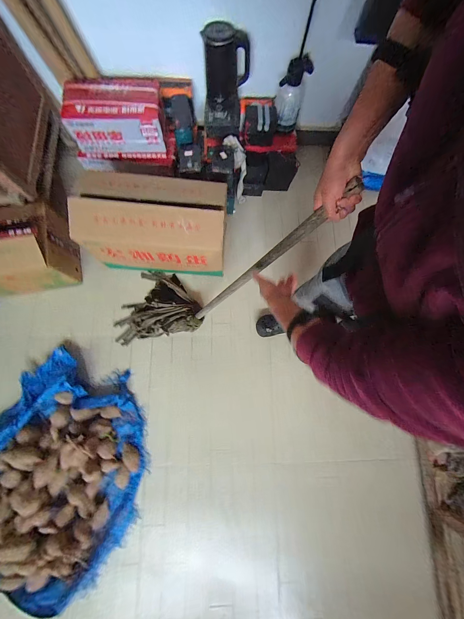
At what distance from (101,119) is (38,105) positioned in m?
0.459

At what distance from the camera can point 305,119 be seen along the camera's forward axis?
3.923ft

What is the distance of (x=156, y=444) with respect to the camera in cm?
107.7

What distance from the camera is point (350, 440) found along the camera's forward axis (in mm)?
1119

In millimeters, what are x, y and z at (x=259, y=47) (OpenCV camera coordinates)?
(117, -1110, 1007)

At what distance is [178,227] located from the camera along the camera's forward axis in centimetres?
93.2

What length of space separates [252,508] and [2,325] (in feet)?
4.583

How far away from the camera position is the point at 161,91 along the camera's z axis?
41.87 inches

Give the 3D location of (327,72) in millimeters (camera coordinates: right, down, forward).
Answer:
(415, -1036, 1039)

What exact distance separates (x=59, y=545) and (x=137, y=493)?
0.952 feet

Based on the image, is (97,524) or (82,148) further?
(82,148)

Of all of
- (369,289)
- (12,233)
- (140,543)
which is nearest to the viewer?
(369,289)

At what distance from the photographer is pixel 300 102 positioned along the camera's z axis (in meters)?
1.094

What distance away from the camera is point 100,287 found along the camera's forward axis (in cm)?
118.2

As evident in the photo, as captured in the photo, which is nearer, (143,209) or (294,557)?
(143,209)

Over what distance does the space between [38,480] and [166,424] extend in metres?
0.502

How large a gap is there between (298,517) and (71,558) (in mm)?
927

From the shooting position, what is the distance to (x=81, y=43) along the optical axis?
3.195 ft

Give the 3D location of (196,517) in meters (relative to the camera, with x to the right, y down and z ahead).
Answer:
(-0.159, 0.928, 1.065)

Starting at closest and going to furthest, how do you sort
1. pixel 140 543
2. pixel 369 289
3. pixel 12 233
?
pixel 369 289, pixel 12 233, pixel 140 543

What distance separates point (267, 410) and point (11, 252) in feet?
4.232

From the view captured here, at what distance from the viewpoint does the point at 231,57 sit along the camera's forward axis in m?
1.031
